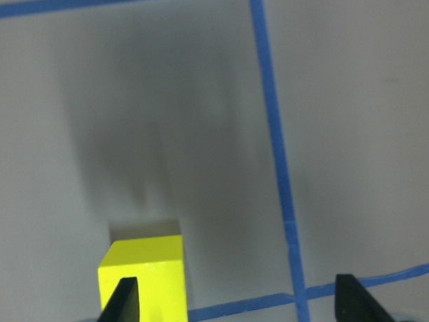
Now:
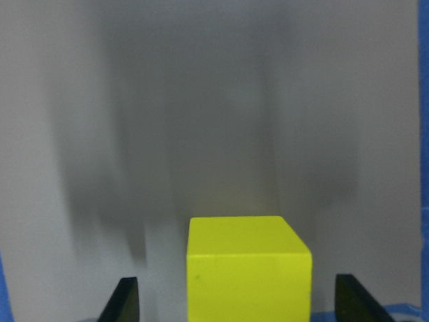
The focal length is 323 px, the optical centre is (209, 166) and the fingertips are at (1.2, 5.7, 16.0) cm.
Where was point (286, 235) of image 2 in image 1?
[173, 249]
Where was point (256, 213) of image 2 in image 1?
[163, 234]
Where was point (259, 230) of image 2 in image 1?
[158, 246]
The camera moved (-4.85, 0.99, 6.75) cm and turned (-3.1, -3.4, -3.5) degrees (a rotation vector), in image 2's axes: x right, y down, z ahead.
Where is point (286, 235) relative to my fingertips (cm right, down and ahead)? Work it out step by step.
Same point in image 1: (173, 249)
Lens distortion: small
With the camera's turn undone = (173, 249) rotated by (3.1, 3.4, 3.5) degrees = (188, 229)
Disparity in x = 188 - 286 = -98 px
Pixels from centre = 188 - 209 = -21 px
Depth = (focal length * move right - pixels from centre * move ahead) / disparity = (323 * (-4.85) - (-21) * 6.75) / (-98) = (-1566.55 - (-141.75)) / (-98) = -1424.8 / (-98) = 14.5 cm
Right of the camera = (x - centre x) * depth / focal length = (286 - 209) * 14.5 / 323 = 3.5 cm
Down from the camera = (y - centre y) * depth / focal length = (235 - 166) * 14.5 / 323 = 3.1 cm
From the fingertips = (right, down, depth) - fingertips = (3.5, 3.1, 14.5) - (1.2, 5.7, 16.0) = (2.3, -2.6, -1.5) cm
Between the fingers? no
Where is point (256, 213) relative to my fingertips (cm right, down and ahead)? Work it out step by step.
Same point in image 1: (163, 234)
Lens distortion: small
With the camera's turn undone = (163, 234) rotated by (3.1, 3.4, 3.5) degrees = (179, 213)
Disparity in x = 179 - 256 = -77 px
Pixels from centre = 179 - 209 = -30 px
Depth = (focal length * move right - pixels from centre * move ahead) / disparity = (323 * (-4.85) - (-30) * 6.75) / (-77) = (-1566.55 - (-202.5)) / (-77) = -1364.05 / (-77) = 17.7 cm
Right of the camera = (x - centre x) * depth / focal length = (256 - 209) * 17.7 / 323 = 2.6 cm
Down from the camera = (y - centre y) * depth / focal length = (213 - 166) * 17.7 / 323 = 2.6 cm
From the fingertips = (right, down, depth) - fingertips = (2.6, 2.6, 17.7) - (1.2, 5.7, 16.0) = (1.4, -3.1, 1.7) cm
Between the fingers? no
